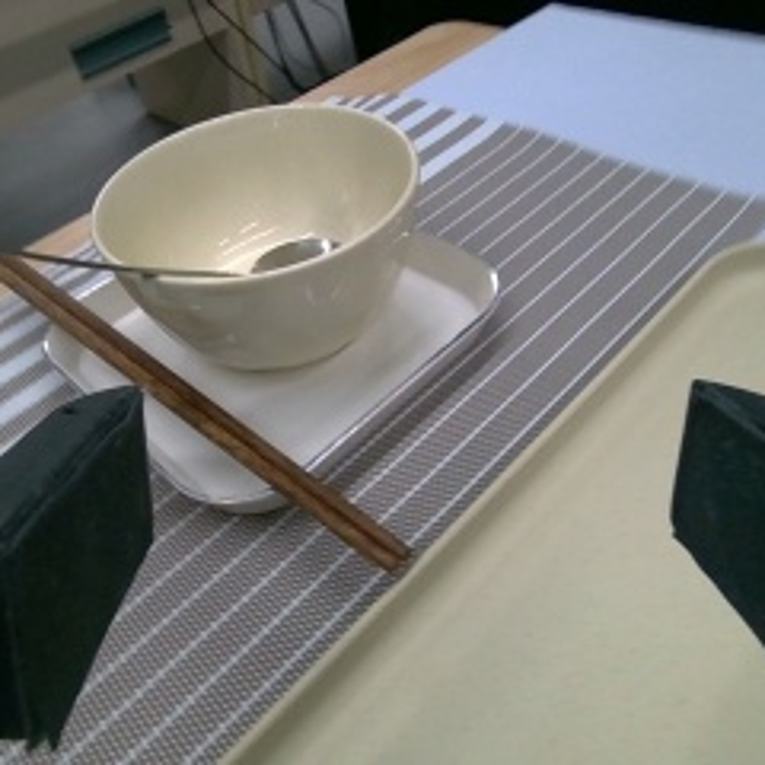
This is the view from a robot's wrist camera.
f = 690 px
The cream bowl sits 300 mm from the camera.
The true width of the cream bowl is 110 mm.
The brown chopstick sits 295 mm from the camera.
